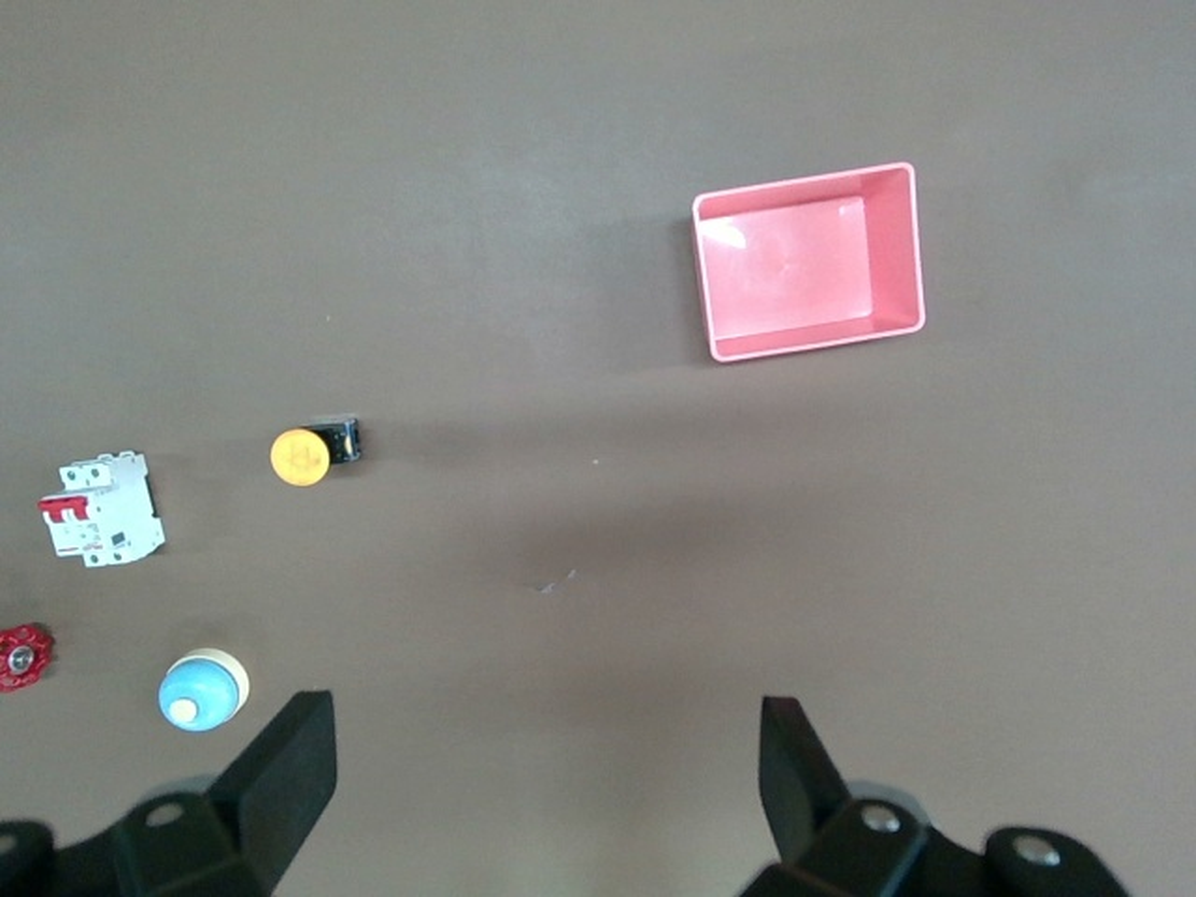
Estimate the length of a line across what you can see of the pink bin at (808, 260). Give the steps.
Physical size ≈ 15.0 cm
Endpoints: (700, 280), (918, 245)
Size in pixels = √((918 - 700)² + (280 - 245)²) = 221 px
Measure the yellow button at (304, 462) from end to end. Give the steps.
Physical size ≈ 4.0 cm
Endpoints: (278, 436), (321, 479)
Size in pixels = √((321 - 278)² + (479 - 436)²) = 61 px
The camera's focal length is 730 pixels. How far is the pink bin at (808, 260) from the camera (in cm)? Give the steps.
Depth = focal length × physical size / size in pixels = 730 × 15.0 / 221 = 49.5 cm
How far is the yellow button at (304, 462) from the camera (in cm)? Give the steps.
Depth = focal length × physical size / size in pixels = 730 × 4.0 / 61 = 47.9 cm
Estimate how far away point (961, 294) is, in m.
0.543
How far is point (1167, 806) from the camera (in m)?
0.634
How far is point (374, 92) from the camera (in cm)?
51.0
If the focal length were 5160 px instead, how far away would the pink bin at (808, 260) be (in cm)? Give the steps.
Depth = focal length × physical size / size in pixels = 5160 × 15.0 / 221 = 350.2 cm
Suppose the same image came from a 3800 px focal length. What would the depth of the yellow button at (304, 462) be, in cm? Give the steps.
Depth = focal length × physical size / size in pixels = 3800 × 4.0 / 61 = 249.2 cm
